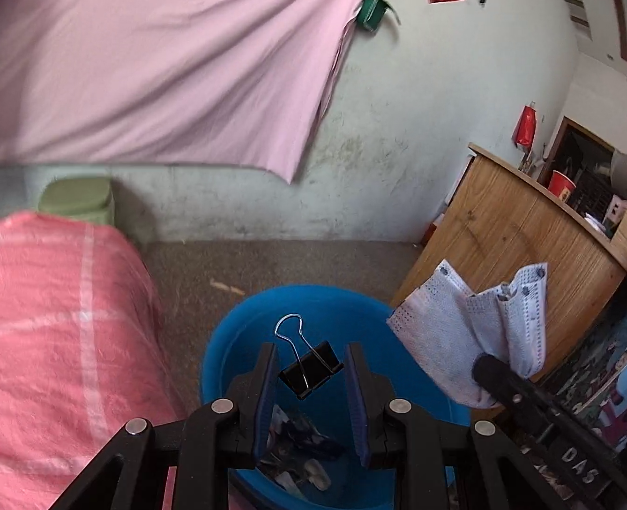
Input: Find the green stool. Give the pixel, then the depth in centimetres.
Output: (77,199), 55.8 centimetres
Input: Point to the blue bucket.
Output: (239,337)
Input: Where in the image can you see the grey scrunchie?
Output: No grey scrunchie in this image
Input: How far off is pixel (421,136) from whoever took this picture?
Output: Roughly 135.4 centimetres
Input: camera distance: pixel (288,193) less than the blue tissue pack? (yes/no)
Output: No blue tissue pack visible
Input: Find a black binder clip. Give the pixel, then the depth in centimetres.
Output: (309,368), 10.6 centimetres
